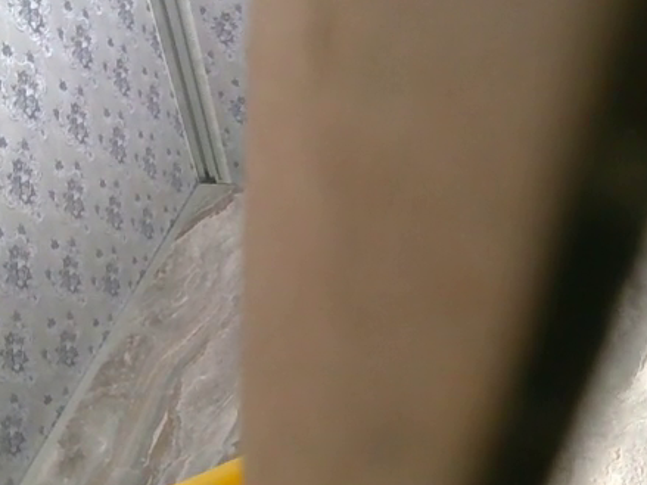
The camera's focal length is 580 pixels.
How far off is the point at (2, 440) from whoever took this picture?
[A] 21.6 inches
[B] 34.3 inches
[A] 21.6 inches
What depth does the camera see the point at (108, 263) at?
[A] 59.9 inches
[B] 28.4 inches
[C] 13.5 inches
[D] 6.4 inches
[B] 28.4 inches
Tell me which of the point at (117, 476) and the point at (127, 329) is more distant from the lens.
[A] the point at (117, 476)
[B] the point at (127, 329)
[B] the point at (127, 329)
